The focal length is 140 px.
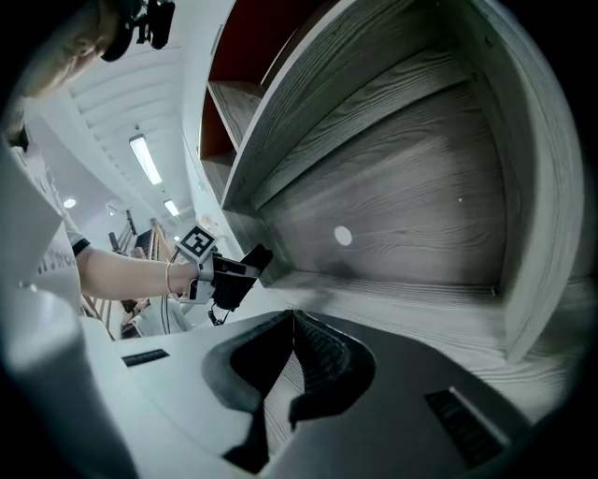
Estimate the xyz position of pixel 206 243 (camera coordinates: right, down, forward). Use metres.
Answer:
(-0.185, 0.005, 0.258)

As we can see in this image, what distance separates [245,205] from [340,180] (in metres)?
0.375

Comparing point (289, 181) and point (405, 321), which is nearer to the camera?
point (405, 321)

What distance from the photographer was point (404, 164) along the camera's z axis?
0.159 meters

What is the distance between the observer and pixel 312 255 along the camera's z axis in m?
0.434

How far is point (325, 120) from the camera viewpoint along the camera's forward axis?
18.5 cm

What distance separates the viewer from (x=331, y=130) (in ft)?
0.627

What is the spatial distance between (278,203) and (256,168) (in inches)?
6.21

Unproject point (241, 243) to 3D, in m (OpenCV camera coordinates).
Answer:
(-0.202, 0.008, 0.483)

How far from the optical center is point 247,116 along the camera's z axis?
0.676 ft

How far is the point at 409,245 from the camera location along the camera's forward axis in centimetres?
20.5

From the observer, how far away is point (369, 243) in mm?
269

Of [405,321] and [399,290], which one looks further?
[399,290]

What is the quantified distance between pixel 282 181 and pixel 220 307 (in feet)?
1.092

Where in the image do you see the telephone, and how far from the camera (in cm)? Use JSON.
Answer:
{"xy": [248, 265], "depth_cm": 30.7}

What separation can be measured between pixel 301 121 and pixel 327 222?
216 millimetres

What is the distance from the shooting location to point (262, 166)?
28.1 cm

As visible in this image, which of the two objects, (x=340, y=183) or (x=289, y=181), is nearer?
(x=340, y=183)
